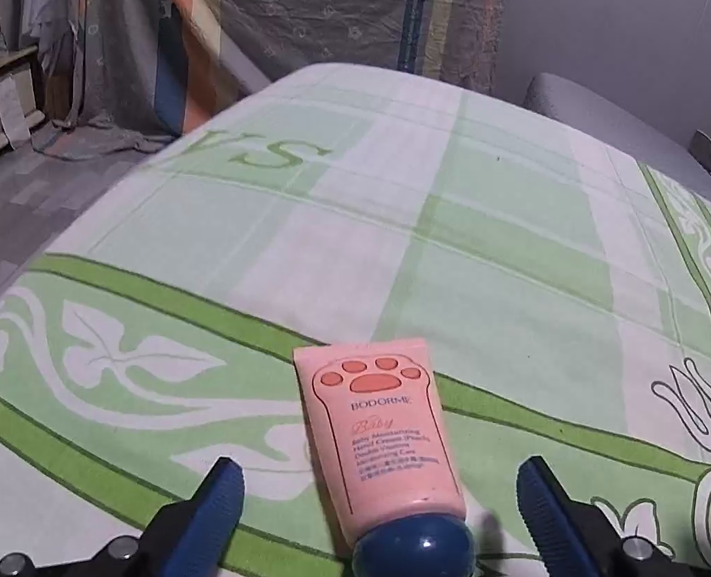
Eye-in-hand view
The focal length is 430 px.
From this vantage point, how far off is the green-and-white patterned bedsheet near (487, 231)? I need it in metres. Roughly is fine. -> Roughly 0.24 metres from the viewpoint.
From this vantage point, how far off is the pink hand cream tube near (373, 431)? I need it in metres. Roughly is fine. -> Roughly 0.12 metres from the viewpoint.
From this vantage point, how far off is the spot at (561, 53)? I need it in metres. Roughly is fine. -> Roughly 1.45 metres from the viewpoint.
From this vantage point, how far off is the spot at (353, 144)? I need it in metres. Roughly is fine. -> Roughly 0.30 metres from the viewpoint.
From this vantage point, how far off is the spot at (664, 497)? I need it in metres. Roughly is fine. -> Roughly 0.13 metres from the viewpoint.
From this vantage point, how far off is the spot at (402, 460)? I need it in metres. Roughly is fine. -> Roughly 0.11 metres from the viewpoint.
